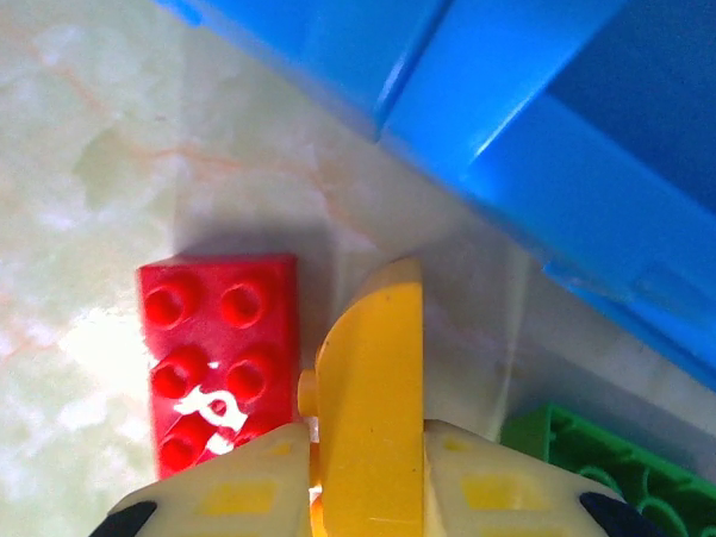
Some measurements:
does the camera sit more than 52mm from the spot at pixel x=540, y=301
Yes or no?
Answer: Yes
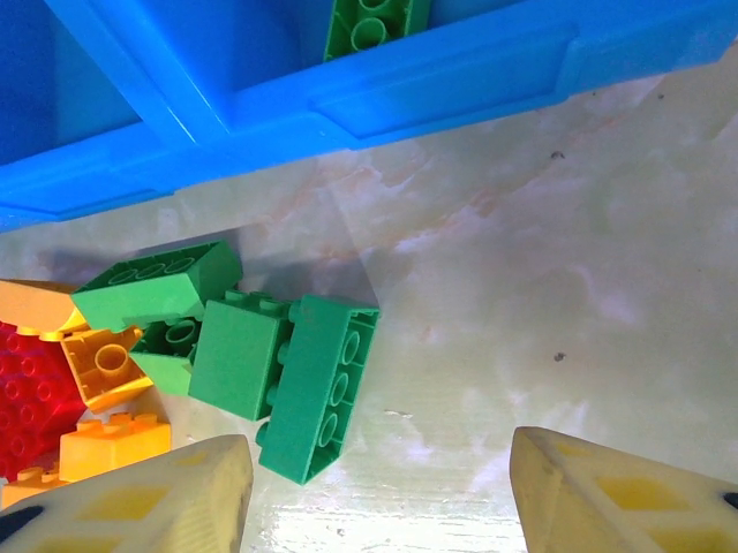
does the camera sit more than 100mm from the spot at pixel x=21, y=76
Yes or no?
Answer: Yes
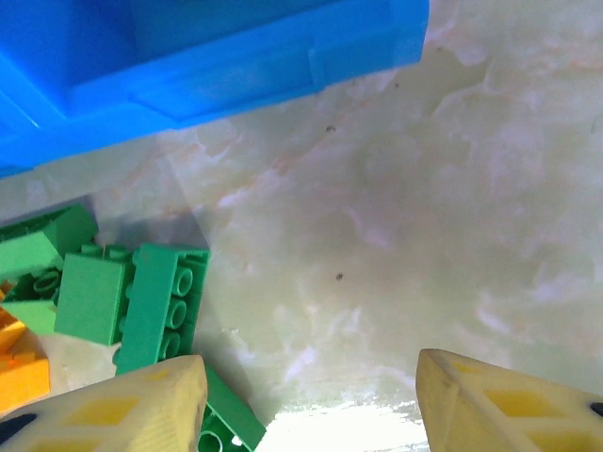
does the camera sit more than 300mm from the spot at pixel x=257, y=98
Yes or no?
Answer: No
